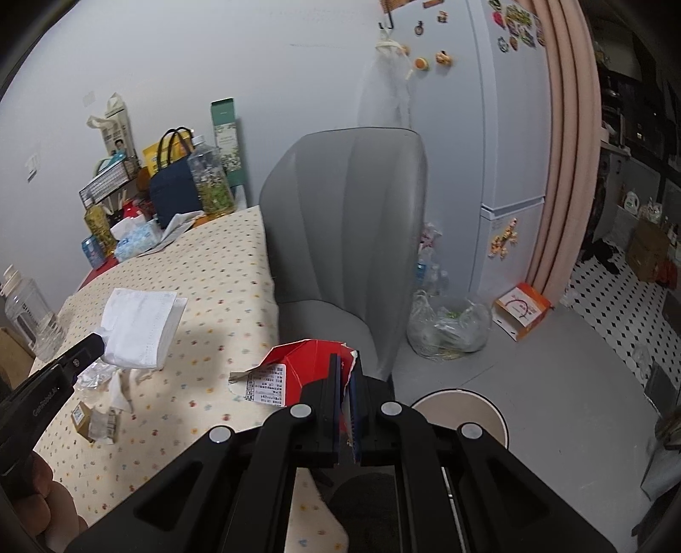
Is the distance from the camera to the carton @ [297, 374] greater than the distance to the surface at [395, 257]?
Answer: No.
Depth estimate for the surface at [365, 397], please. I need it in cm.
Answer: 8.7
